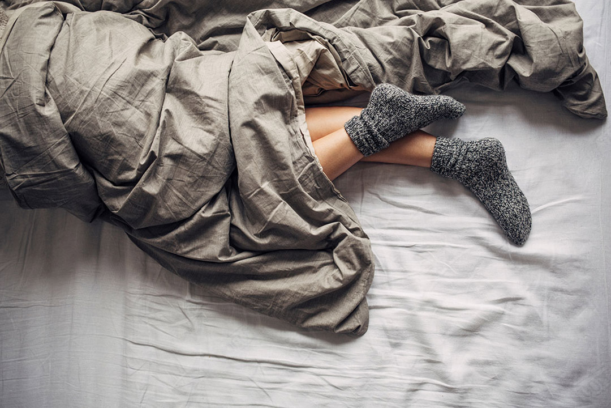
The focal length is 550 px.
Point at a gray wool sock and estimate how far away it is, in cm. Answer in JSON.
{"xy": [396, 117], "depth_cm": 125.9}
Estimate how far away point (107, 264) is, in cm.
136.2
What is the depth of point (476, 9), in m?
1.318
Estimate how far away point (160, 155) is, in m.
1.191
